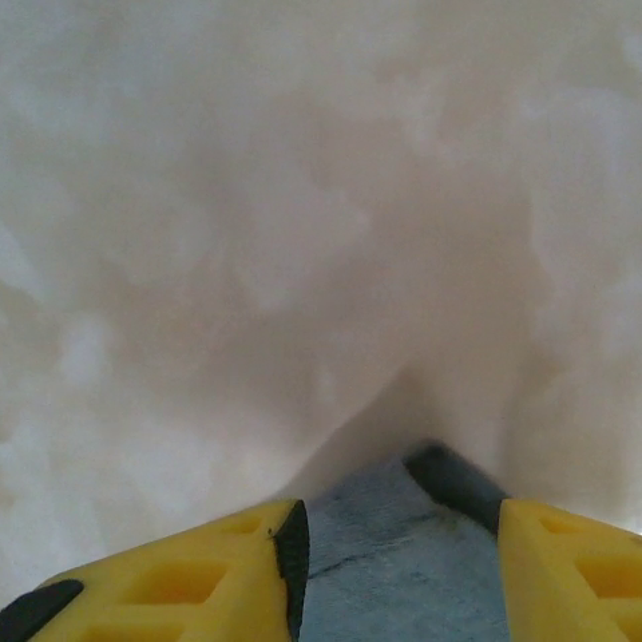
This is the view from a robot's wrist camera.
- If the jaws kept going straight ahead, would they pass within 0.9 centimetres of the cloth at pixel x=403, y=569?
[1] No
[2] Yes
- [1]
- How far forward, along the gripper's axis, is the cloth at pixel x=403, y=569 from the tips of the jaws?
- 7 millimetres
